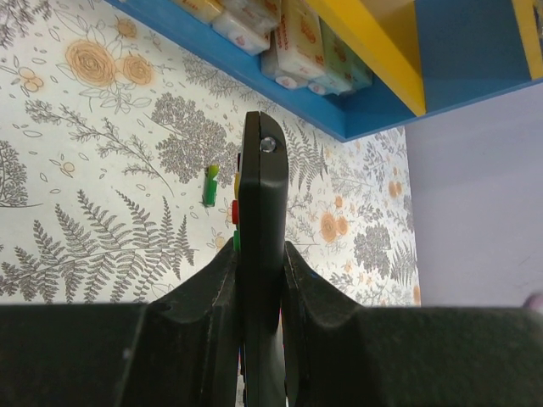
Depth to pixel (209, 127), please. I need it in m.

0.359 m from the camera.

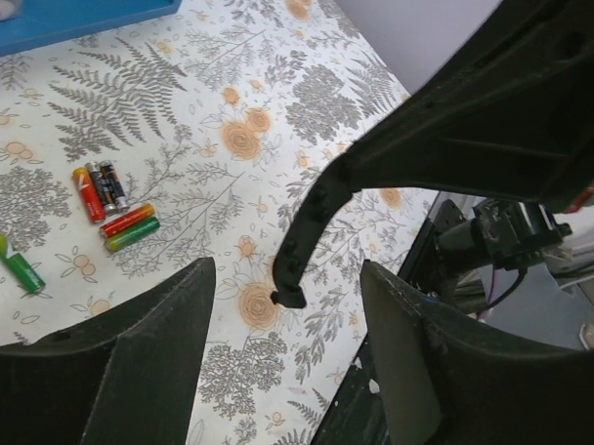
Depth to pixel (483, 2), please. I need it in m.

0.574 m from the camera.

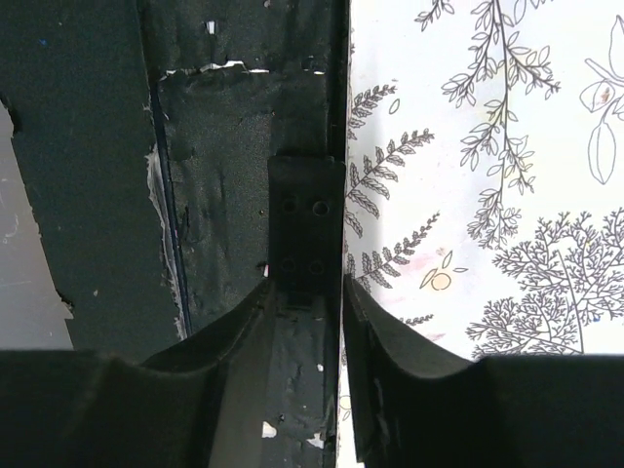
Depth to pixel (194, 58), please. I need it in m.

0.126 m from the camera.

